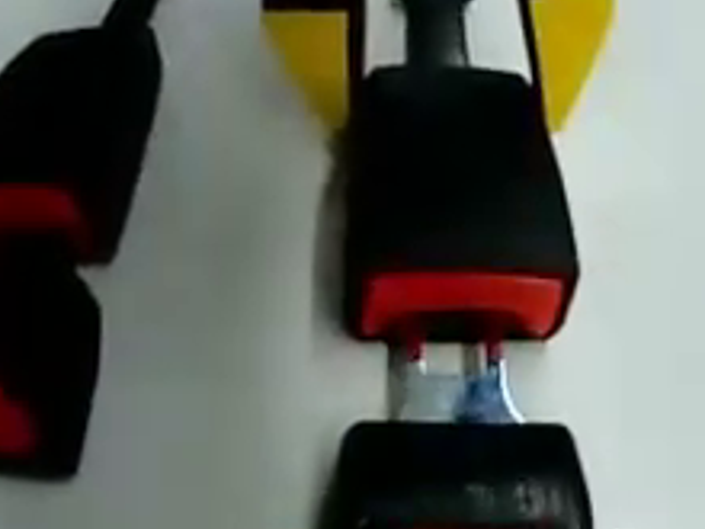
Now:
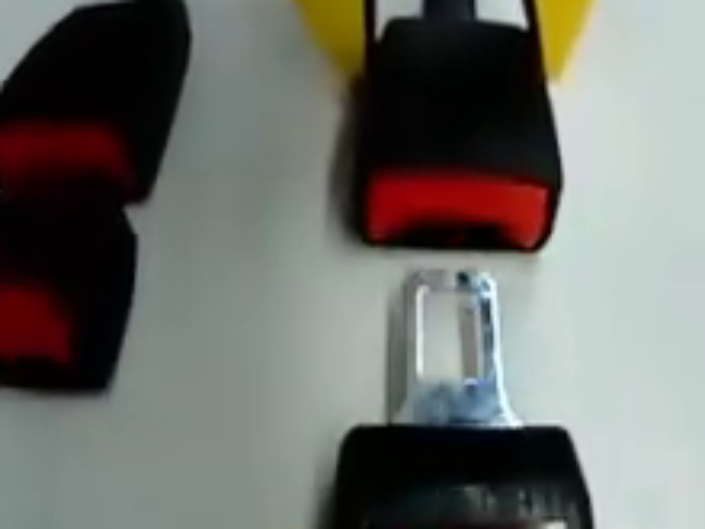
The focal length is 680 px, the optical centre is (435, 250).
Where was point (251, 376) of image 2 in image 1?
[223, 460]
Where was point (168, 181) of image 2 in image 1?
[133, 238]
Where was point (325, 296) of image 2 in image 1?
[301, 373]
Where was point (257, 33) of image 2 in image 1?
[234, 67]
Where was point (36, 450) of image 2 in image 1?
[6, 528]
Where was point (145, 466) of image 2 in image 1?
out of view
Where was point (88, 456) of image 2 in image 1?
out of view
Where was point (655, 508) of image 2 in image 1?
out of view
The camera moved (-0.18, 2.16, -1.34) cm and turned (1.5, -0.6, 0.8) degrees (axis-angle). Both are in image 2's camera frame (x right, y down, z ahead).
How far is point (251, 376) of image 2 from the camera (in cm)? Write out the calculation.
In image 1: (223, 460)
Lens distortion: too large to triangulate
Depth by eye ≈ 15.4 cm
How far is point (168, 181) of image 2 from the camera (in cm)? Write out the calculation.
In image 1: (133, 238)
Lens distortion: too large to triangulate
Depth by eye ≈ 18.5 cm
